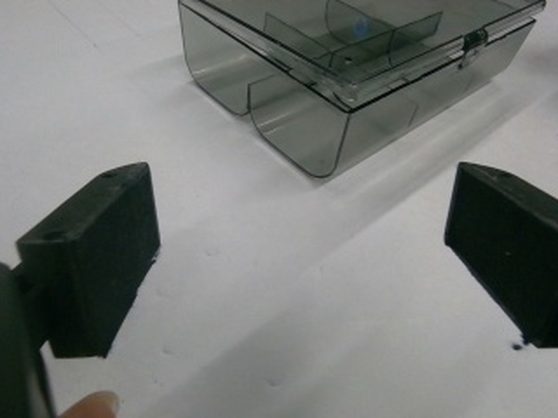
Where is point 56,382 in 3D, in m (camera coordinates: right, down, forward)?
(-0.069, 0.054, 0.118)

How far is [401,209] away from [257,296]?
8.2 centimetres

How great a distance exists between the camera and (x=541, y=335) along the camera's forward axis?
71 mm

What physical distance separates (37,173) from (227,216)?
8.9 centimetres

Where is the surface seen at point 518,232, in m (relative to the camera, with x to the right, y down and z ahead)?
(0.049, 0.005, 0.076)

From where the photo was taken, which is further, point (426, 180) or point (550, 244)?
point (426, 180)

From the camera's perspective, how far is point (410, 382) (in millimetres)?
128

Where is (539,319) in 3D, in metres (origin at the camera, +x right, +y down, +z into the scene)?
(0.050, 0.021, 0.072)

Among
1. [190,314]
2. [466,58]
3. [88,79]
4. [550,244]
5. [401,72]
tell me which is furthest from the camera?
[88,79]

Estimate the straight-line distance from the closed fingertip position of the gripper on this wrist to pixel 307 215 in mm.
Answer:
64

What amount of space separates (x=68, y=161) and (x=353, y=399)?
16.0cm

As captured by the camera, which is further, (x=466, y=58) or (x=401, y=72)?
(x=466, y=58)

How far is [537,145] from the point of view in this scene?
0.733ft

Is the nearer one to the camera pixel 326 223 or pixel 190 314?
pixel 190 314

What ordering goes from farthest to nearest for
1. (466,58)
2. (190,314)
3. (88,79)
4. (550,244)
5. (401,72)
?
1. (88,79)
2. (466,58)
3. (401,72)
4. (190,314)
5. (550,244)

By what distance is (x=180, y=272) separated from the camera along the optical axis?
14.7 centimetres

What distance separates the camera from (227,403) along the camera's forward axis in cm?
11.8

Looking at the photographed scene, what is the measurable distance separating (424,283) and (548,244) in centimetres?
8.9

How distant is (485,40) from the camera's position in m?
0.195

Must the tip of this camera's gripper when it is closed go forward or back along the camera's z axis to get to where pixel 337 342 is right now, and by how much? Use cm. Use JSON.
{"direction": "forward", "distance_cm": 2.7}

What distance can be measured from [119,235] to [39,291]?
0.020 metres

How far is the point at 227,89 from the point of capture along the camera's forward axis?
0.207m

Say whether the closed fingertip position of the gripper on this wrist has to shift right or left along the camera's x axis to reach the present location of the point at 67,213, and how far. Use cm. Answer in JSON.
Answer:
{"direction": "left", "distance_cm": 4.8}

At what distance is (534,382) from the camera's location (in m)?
0.132

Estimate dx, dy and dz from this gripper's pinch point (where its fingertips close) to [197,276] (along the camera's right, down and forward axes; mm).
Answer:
(-37, 30, 39)

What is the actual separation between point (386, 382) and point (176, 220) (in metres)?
0.103

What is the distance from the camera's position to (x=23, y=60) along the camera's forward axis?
0.752 ft
